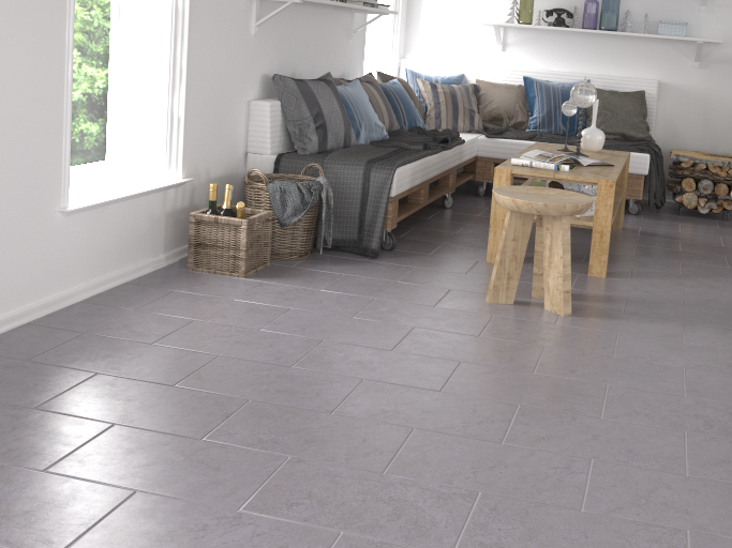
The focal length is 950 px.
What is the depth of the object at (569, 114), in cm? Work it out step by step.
Edges: (570, 100), (569, 152)
Real size: about 31.6 cm
Size in pixels = sqrt((570 - 569)^2 + (152 - 100)^2) = 52 px
Depth = focal length * real size / size in pixels = 950 * 31.6 / 52 = 577.3 cm
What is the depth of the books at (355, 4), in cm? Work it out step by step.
Edges: (337, 2), (379, 6)
Real size: about 26.2 cm
Size in pixels = sqrt((379 - 337)^2 + (6 - 2)^2) = 42 px
Depth = focal length * real size / size in pixels = 950 * 26.2 / 42 = 592.6 cm
